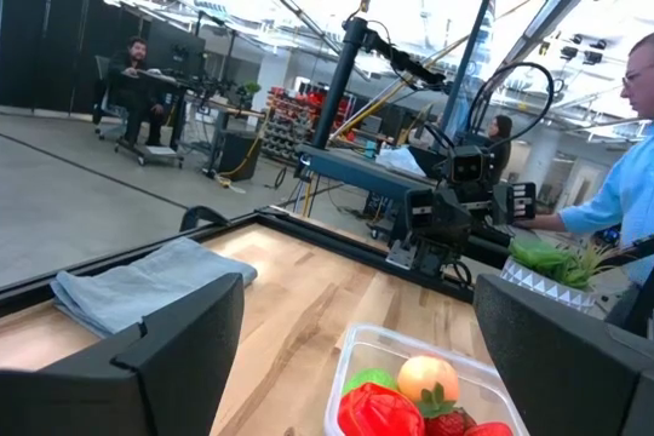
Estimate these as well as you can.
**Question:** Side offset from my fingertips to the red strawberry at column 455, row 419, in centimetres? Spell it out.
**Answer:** ten centimetres right

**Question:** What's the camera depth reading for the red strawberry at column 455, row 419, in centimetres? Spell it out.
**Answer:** thirty-two centimetres

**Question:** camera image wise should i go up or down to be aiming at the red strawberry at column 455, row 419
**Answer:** down

